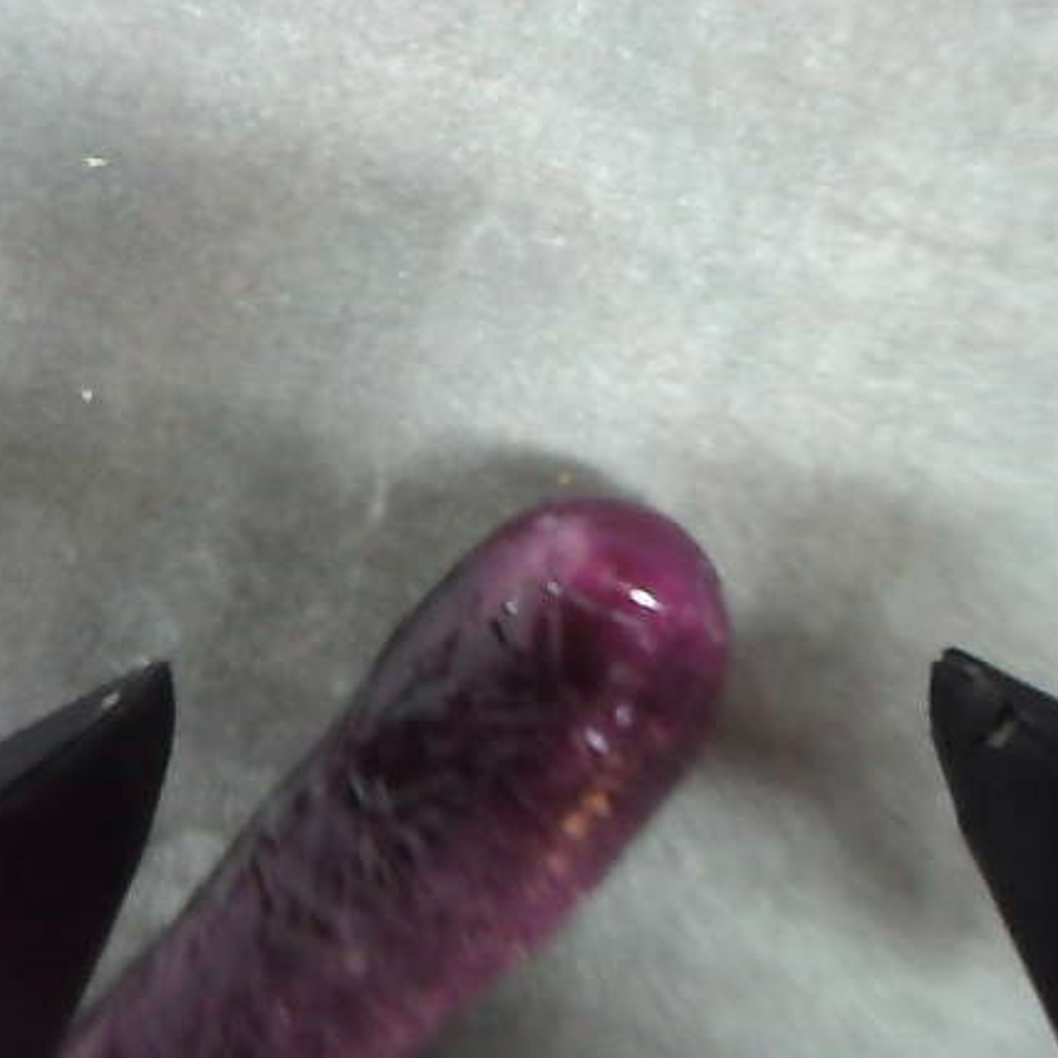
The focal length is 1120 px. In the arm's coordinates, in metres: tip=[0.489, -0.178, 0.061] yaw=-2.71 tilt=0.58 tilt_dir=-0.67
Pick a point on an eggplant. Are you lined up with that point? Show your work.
Eggplant: pixel (489, 836)
Going straight down, the gripper lands at: (585, 687)
Gap right in the image ≈ -0.013 m
Gap up in the image ≈ -0.018 m
Image right, in the arm's axes = (cos(yaw), sin(yaw)) = (cos(-2.71), sin(-2.71)) = (-0.908, -0.418)
Image up, in the arm's axes = (-sin(yaw), cos(yaw)) = (0.418, -0.908)
Move = gap right * image right + gap up * image up = -0.013 * (-0.908, -0.418) + (-0.018) * (0.418, -0.908) = (0.004, 0.022) m
New position = tip + move = (0.489, -0.178) + (0.004, 0.022) = (0.493, -0.156) m
Distance to move = sqrt(0.004^2 + 0.022^2) = 0.022 m
Lined up (within 0.02 m)? 0.022 >= 0.02, so no
